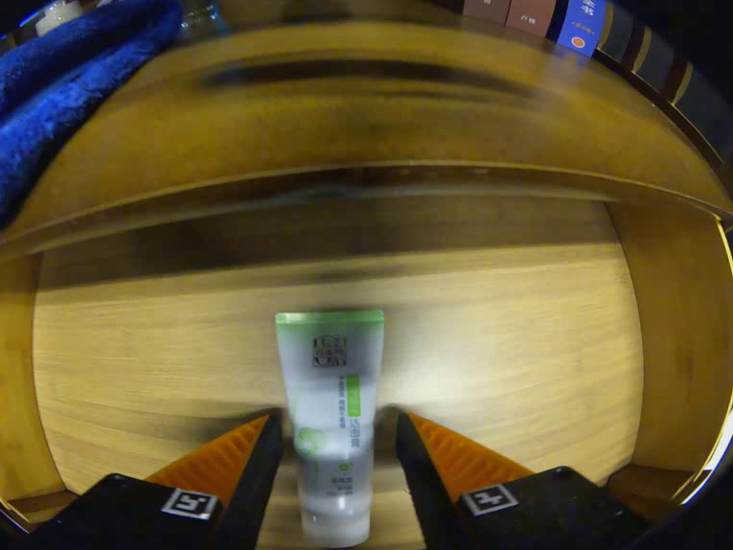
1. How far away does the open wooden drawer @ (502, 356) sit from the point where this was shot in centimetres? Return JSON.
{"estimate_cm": 15.1}
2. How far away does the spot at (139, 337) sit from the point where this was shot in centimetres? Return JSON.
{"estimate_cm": 14.3}
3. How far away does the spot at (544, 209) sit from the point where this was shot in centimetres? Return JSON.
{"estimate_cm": 17.6}
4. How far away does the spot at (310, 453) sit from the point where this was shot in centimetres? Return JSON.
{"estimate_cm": 11.2}
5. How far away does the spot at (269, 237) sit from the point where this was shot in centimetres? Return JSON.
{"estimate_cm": 15.8}
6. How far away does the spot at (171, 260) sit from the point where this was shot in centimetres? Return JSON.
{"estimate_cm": 15.5}
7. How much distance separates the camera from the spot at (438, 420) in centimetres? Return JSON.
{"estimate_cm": 14.0}
